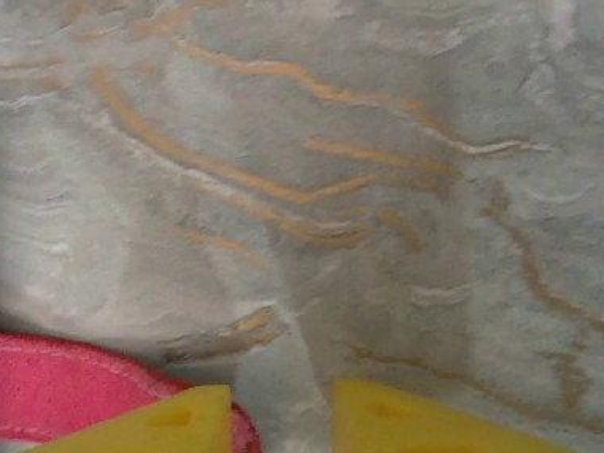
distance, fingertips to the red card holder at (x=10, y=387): 5.5 cm
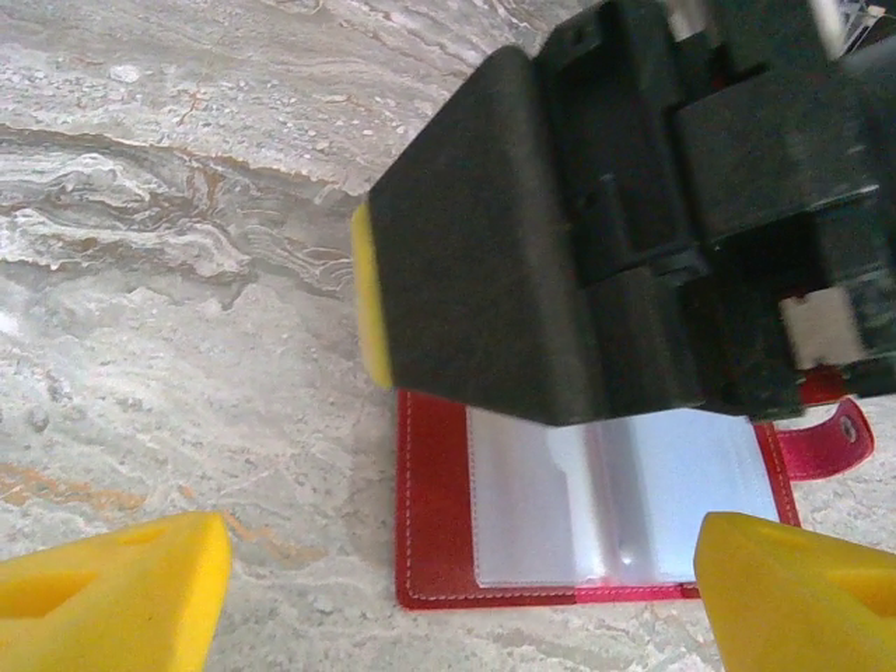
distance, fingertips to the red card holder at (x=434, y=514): 8.8 cm
